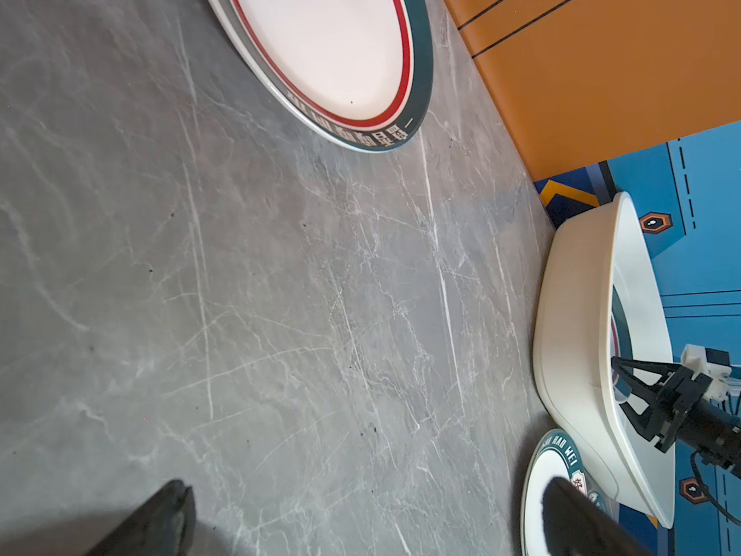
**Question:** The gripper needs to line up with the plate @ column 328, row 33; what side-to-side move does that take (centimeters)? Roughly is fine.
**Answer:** Left: 2 centimeters.

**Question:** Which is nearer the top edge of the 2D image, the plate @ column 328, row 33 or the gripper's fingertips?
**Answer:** The plate @ column 328, row 33.

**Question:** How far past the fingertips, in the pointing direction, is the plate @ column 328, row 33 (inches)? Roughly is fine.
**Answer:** 9 inches.

